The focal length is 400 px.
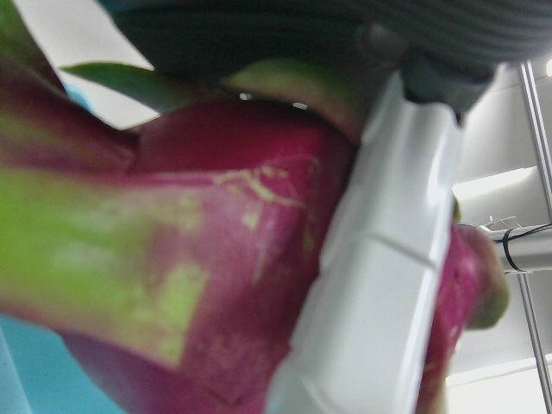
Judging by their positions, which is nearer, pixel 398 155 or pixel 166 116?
pixel 398 155

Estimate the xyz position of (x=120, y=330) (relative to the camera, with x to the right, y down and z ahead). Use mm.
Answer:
(-30, 24, 76)

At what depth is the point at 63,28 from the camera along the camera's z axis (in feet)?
1.457

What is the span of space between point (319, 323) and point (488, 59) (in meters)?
0.052

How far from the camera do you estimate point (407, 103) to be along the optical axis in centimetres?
7.5

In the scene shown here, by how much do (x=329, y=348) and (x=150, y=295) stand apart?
0.035 meters

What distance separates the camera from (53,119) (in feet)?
0.263

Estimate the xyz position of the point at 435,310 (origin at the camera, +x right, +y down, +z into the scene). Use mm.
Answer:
(35, 23, 87)

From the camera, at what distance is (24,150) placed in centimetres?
7.7

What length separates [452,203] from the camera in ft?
0.258

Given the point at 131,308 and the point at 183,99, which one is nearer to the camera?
the point at 131,308

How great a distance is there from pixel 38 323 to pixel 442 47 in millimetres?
91

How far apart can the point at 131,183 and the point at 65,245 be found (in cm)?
1.6

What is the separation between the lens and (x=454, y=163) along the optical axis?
0.076m

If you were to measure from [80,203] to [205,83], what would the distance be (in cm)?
4.1

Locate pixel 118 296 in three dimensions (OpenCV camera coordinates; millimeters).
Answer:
(-30, 17, 74)

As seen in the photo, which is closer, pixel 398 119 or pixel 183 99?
pixel 398 119

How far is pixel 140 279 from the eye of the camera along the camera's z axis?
0.076m

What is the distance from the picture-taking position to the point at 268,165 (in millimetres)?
81

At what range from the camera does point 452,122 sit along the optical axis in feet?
0.248

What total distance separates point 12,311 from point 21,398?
23.7cm
